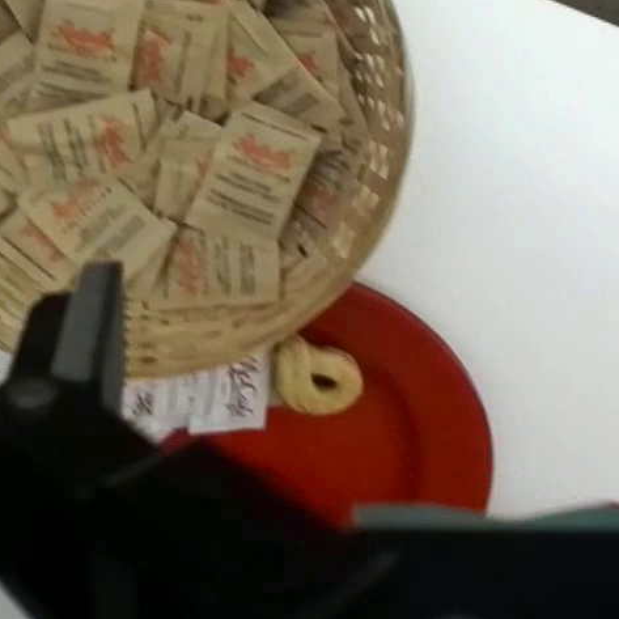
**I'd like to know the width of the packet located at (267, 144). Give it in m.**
Something like 0.041 m.

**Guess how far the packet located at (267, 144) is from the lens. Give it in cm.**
Close to 42.7 cm.

